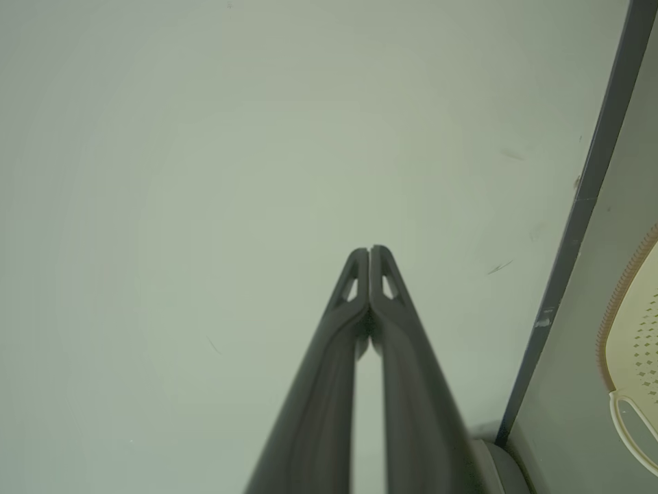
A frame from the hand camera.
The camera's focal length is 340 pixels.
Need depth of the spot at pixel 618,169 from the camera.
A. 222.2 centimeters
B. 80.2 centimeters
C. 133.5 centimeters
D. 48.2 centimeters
D
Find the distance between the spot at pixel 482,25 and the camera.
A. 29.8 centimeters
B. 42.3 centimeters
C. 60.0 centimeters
B
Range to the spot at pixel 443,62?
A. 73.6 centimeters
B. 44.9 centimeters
B
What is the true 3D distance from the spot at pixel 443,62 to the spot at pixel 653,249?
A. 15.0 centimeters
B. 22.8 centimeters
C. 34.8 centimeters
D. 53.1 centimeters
C
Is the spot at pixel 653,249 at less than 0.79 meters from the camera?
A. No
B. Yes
B
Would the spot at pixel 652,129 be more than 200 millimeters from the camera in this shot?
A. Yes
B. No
A
